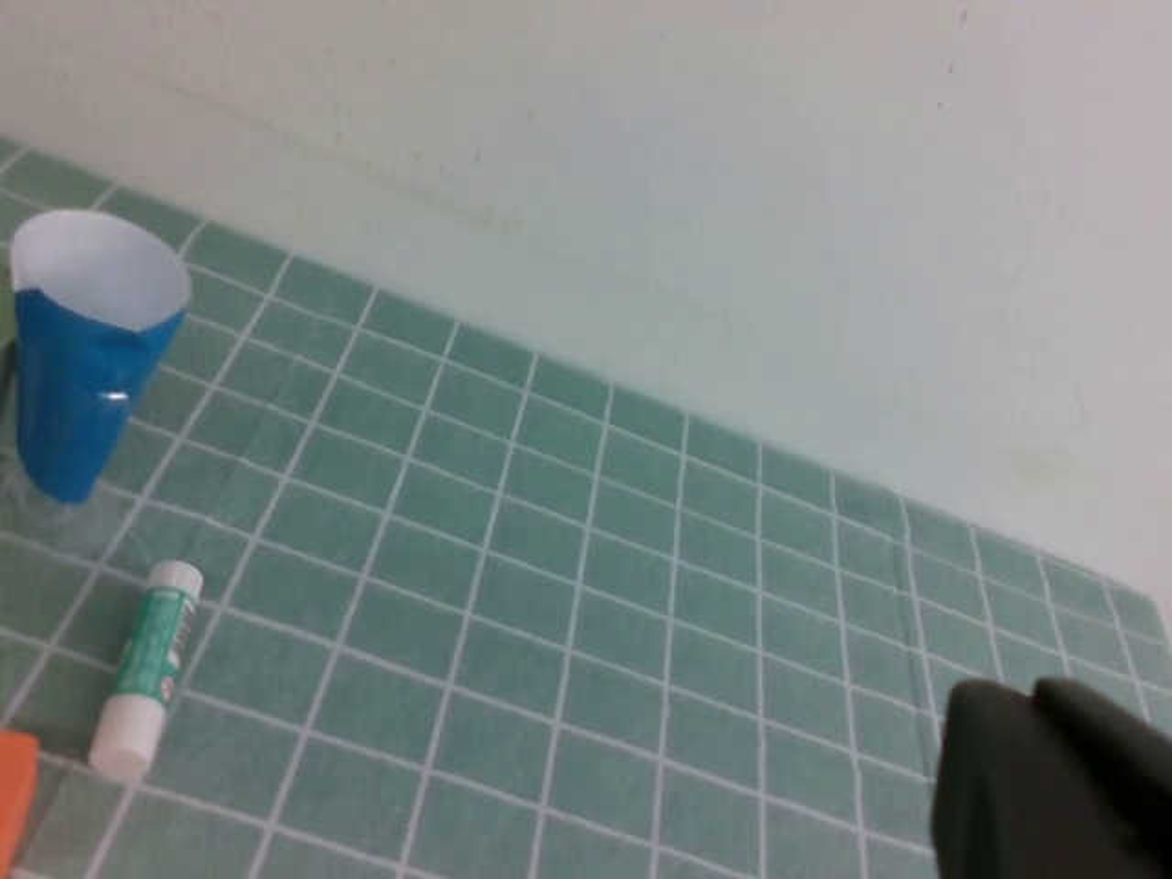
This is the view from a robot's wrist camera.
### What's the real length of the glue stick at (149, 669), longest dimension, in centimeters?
Best guess, 8.6 centimeters.

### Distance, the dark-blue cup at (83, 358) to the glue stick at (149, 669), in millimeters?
I get 114 millimeters.

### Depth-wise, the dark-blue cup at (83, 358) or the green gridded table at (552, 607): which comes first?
It's the dark-blue cup.

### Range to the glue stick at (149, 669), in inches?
The camera is 15.6 inches from the glue stick at (149, 669).

